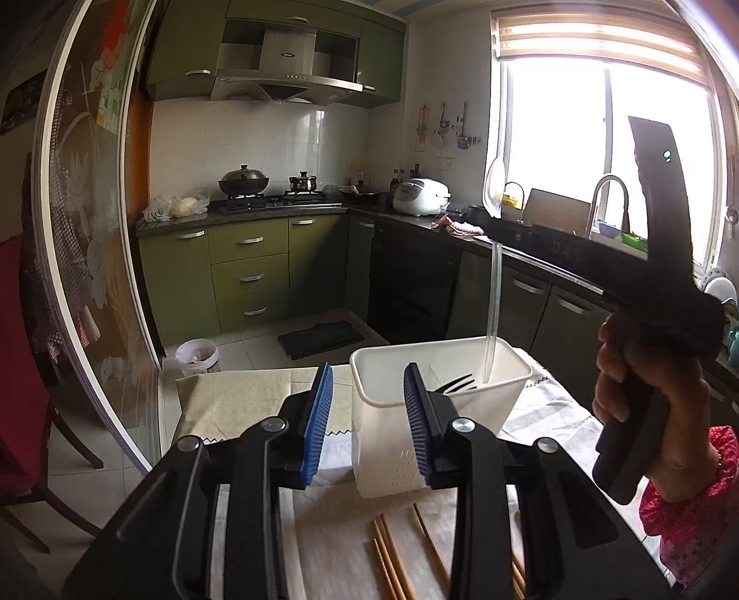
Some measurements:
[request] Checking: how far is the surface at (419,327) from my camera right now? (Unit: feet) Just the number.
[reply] 4.6
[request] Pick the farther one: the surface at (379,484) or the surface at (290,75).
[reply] surface at (290,75)
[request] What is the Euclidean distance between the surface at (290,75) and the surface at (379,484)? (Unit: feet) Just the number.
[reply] 6.1
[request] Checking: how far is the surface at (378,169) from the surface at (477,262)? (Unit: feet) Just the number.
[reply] 4.7
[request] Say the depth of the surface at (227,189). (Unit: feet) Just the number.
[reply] 4.8
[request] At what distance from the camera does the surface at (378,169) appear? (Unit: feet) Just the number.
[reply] 6.8
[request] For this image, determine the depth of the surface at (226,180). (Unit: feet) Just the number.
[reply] 4.6
